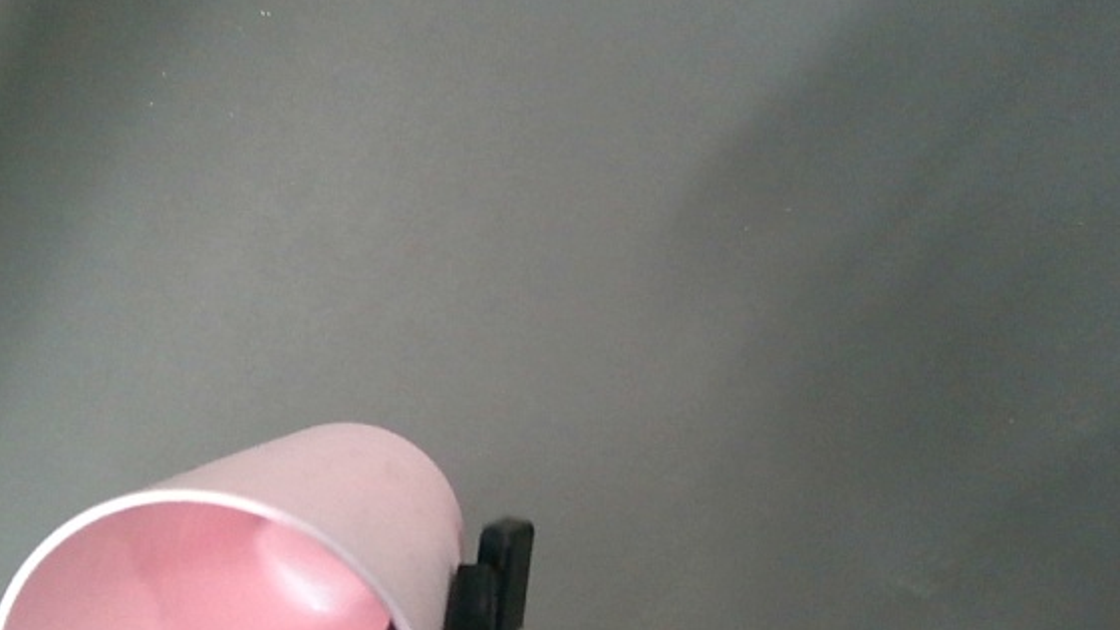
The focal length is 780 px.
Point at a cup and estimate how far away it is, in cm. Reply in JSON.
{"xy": [227, 594], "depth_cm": 19.6}
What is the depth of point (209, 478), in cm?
13.5
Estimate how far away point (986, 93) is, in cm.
44.4
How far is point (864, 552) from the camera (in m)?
0.57
